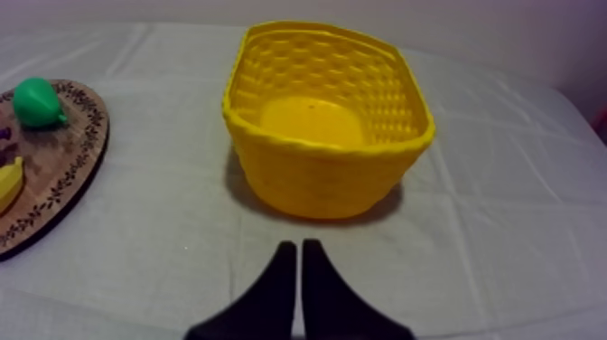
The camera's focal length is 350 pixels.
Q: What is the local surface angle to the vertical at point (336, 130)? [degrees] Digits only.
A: 88
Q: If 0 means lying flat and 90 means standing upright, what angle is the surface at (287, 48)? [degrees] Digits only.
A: 86
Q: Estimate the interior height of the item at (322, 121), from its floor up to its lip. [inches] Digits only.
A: 3.9
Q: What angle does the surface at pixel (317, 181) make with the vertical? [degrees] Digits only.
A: 8
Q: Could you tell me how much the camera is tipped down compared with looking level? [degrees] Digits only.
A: 46
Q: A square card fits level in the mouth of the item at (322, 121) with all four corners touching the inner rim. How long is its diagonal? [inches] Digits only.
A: 8.4
